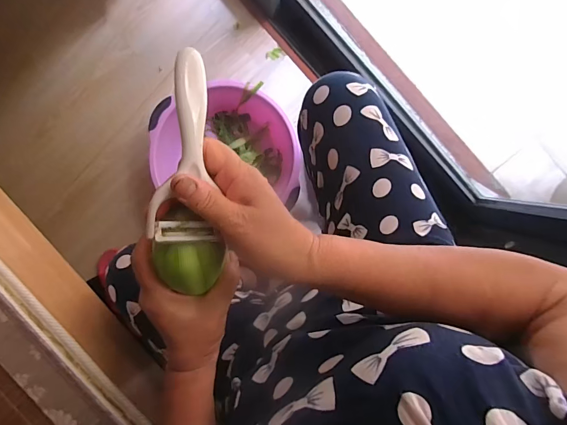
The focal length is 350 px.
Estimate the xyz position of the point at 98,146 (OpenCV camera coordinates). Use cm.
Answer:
(-51.0, -18.3, 90.7)

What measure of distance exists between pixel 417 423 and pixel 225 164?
0.650 feet

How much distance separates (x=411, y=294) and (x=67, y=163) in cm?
94.4

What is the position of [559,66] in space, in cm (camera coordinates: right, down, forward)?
(83.4, -44.5, 114.8)

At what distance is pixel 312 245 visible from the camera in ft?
0.872

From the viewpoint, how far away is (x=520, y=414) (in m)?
0.193

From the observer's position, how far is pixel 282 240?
255 mm

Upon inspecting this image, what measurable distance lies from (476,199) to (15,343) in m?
0.860

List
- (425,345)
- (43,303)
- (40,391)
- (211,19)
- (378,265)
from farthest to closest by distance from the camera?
(211,19), (43,303), (40,391), (378,265), (425,345)

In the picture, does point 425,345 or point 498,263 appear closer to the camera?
point 425,345

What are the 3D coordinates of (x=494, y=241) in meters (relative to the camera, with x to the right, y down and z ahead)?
(0.439, 0.060, 0.778)

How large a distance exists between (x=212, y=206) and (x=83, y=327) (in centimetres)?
41.3

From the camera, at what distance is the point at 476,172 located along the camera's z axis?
88.2 centimetres

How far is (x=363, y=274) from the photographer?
0.884 ft

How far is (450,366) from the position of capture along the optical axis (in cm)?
21.7

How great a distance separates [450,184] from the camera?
2.632ft

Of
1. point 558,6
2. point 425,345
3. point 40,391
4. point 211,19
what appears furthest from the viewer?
point 558,6

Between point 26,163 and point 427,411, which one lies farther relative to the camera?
point 26,163

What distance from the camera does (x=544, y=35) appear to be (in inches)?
45.99

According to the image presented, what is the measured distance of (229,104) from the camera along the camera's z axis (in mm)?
823

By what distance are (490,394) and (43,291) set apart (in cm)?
54.9

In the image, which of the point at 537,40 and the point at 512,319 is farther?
the point at 537,40

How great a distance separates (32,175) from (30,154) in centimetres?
5.6
